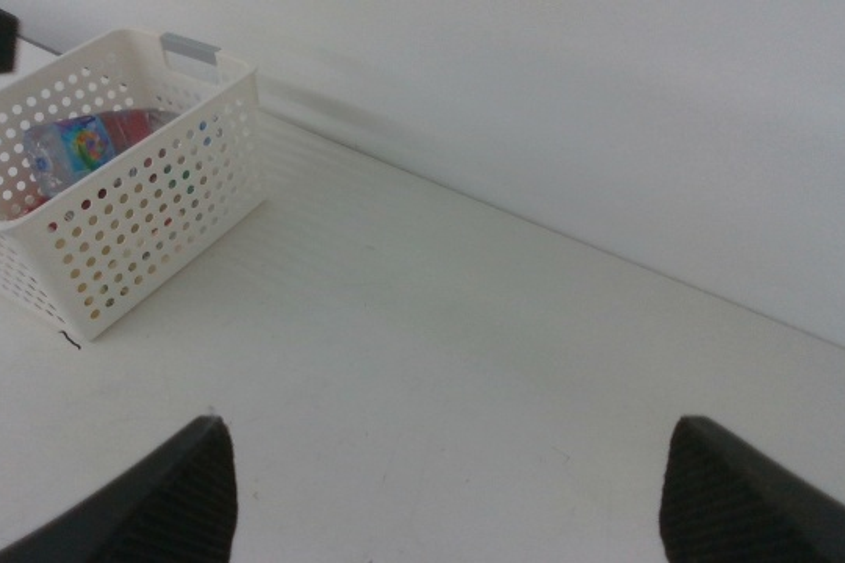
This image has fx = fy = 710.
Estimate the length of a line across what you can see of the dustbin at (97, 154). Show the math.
True span: about 21.8 cm
Edges: (32, 72), (185, 264)
Span in pixels = sqrt((185 - 32)^2 + (264 - 72)^2) = 246 px
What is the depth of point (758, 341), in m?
0.57
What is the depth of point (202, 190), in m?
0.63
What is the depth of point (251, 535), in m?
0.46
